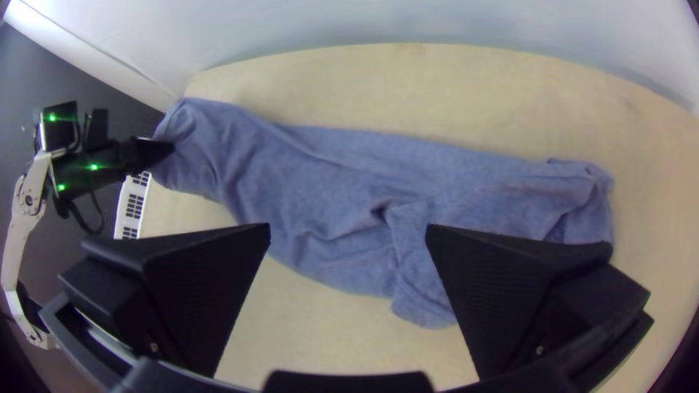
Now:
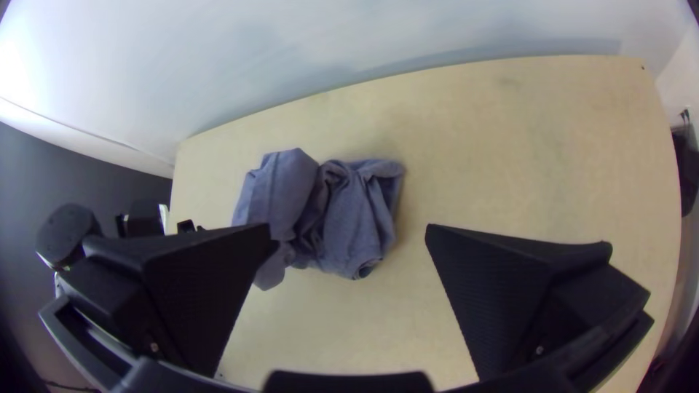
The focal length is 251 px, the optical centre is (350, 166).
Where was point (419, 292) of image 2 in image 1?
hidden
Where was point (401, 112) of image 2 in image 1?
[526, 99]
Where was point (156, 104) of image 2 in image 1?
[180, 18]
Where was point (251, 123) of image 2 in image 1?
[299, 62]
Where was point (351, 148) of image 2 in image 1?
[454, 124]
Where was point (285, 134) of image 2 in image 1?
[351, 84]
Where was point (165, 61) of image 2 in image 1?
out of view
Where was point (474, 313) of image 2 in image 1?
on the gripper
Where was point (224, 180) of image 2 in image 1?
hidden
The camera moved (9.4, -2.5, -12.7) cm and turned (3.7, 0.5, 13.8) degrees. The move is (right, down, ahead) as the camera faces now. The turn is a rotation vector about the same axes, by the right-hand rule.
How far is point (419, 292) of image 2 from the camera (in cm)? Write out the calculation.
Match in image 1: hidden, so can't triangulate
Depth ~ 28.0 cm
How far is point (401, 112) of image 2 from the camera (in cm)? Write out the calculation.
Match in image 1: (526, 99)
Lens distortion: too large to triangulate
Depth ~ 34.9 cm
